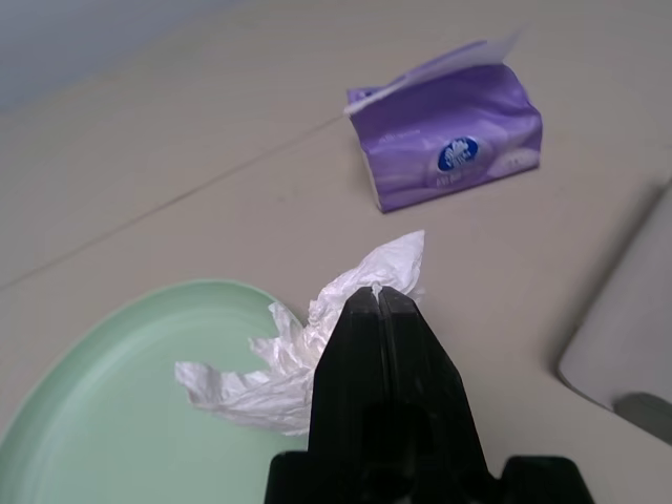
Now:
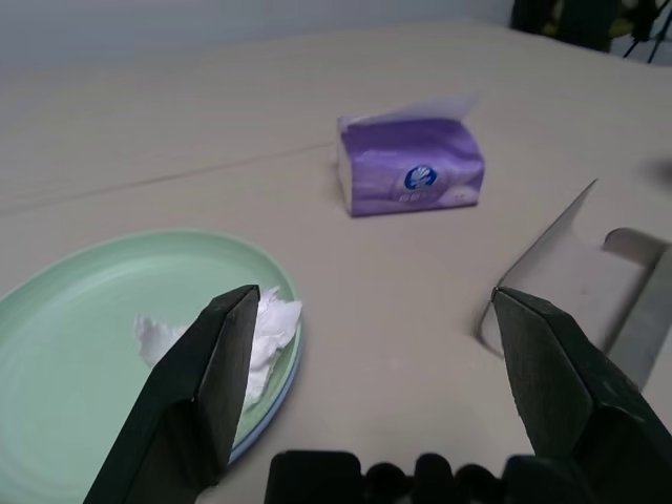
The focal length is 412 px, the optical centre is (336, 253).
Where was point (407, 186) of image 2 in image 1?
[442, 168]
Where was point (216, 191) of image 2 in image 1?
[233, 205]
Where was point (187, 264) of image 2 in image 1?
[204, 316]
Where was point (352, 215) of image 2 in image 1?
[383, 211]
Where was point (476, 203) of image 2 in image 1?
[537, 165]
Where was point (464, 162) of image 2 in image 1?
[513, 119]
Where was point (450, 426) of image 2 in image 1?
out of view
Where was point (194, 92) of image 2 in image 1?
[204, 78]
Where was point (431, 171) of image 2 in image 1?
[469, 144]
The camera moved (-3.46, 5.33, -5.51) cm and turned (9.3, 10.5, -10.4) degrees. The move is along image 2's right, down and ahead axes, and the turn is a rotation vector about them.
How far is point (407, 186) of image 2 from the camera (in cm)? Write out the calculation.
Match in image 1: (442, 168)
Lens distortion: small
With the camera's turn undone = (442, 168) rotated by (-9.3, -10.5, 10.4) degrees = (370, 250)
Parallax in y = 250 − 186 = 64 px
Pixels from centre = 250 − 253 = -3 px
Depth = (focal length × move down − pixels from centre × move ahead) / parallax = (412 × 5.33 − (-3) × (-5.51)) / 64 = (2195.96 − 16.53) / 64 = 2179.43 / 64 = 34.1 cm
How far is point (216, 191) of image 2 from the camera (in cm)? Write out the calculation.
Match in image 1: (233, 205)
Lens distortion: small
With the camera's turn undone = (233, 205) rotated by (-9.3, -10.5, 10.4) degrees = (155, 245)
Parallax in x = 155 − 216 = -61 px
Pixels from centre = 155 − 336 = -181 px
Depth = (focal length × move right − pixels from centre × move ahead) / parallax = (412 × (-3.46) − (-181) × (-5.51)) / (-61) = (-1425.52 − 997.31) / (-61) = -2422.83 / (-61) = 39.7 cm
